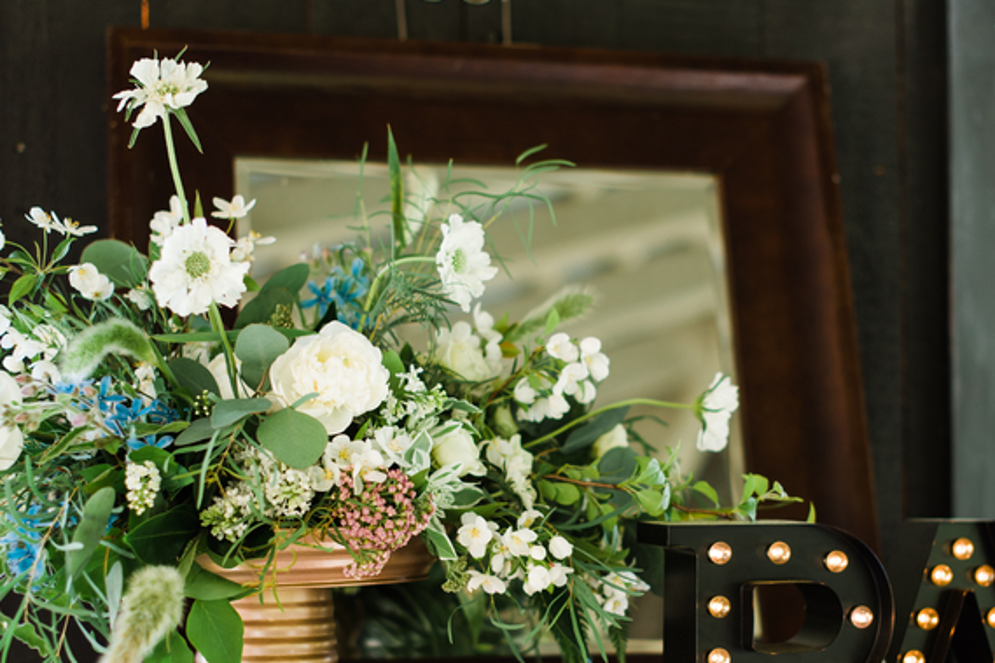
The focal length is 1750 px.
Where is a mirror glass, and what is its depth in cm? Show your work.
Position in the image: (546, 259)
Edges: (242, 158), (731, 357)
Size in the image = sqrt((731 - 242)^2 + (357 - 158)^2) = 528 px
True size ≈ 43.6 cm
Distance = focal length * true size / size in the image = 1750 * 43.6 / 528 = 144.5 cm
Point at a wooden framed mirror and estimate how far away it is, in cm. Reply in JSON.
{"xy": [591, 135], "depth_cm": 146.0}
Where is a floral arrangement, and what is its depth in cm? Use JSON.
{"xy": [245, 438], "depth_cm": 111.7}
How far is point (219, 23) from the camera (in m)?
1.42
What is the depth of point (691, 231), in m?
1.47
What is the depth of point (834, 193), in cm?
149.6
